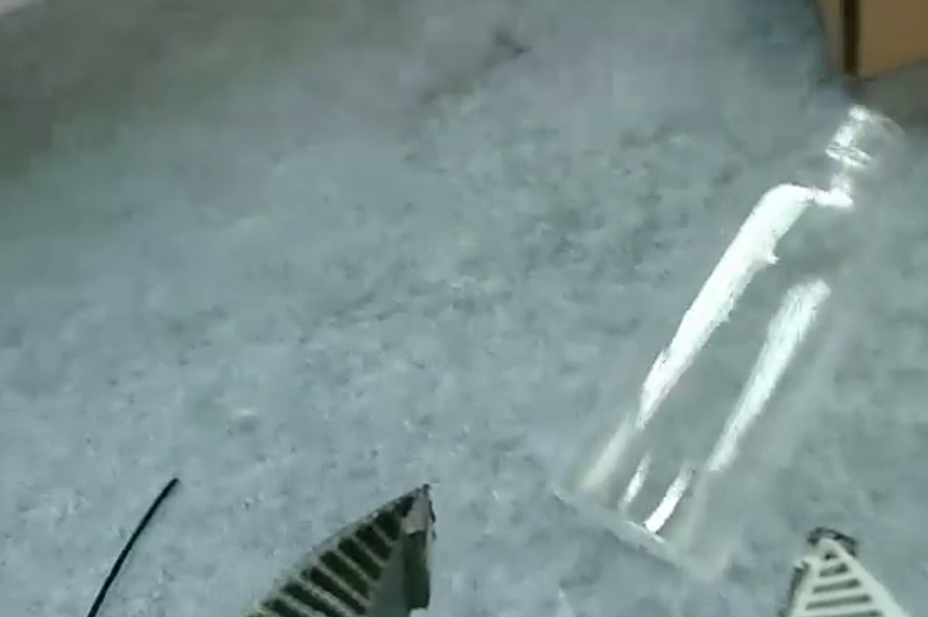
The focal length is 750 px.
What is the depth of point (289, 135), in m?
0.300
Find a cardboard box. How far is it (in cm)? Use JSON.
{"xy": [880, 30], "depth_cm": 18.5}
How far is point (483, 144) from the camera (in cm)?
25.1
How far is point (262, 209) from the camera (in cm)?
29.3
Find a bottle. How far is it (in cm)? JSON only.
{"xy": [673, 461], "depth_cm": 18.8}
